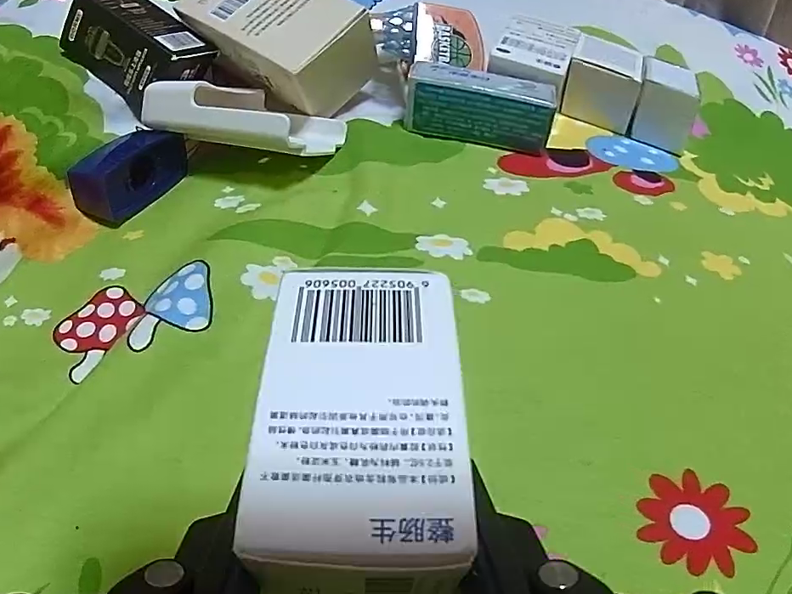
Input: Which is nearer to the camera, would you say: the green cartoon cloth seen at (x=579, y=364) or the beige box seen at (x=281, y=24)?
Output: the green cartoon cloth
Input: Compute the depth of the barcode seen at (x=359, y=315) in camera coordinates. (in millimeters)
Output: 109 mm
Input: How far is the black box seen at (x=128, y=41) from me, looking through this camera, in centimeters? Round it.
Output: 21 cm
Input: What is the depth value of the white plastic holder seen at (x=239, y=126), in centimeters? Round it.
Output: 19 cm
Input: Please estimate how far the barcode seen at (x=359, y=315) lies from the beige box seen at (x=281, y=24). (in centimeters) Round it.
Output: 18 cm
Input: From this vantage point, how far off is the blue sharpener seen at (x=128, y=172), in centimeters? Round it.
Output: 20 cm
